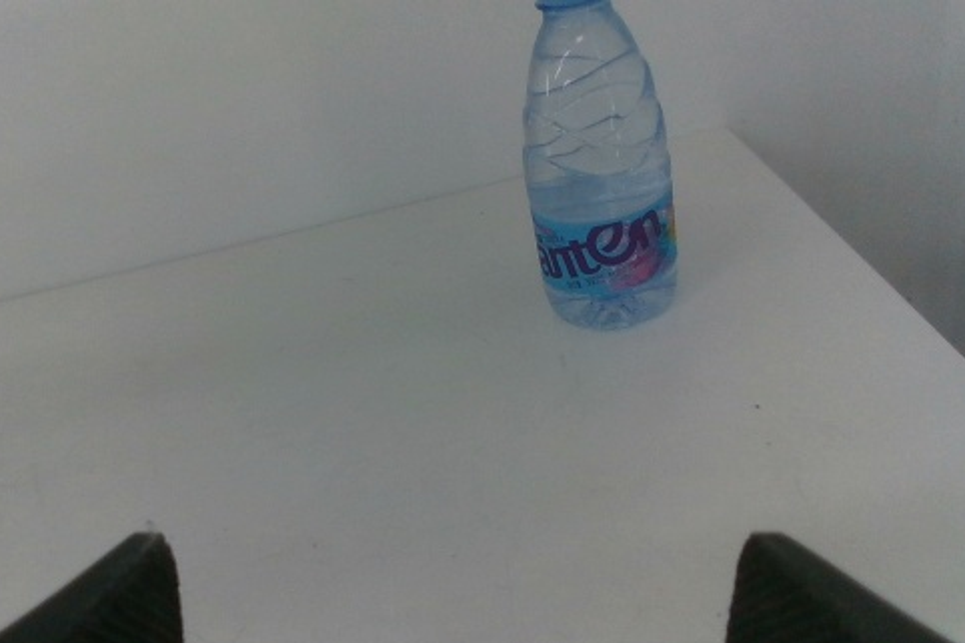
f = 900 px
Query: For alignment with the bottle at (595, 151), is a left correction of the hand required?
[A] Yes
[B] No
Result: B
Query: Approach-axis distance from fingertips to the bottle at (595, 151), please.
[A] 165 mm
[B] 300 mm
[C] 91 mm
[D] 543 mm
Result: B
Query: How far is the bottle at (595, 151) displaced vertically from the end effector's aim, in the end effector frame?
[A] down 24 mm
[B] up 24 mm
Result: B
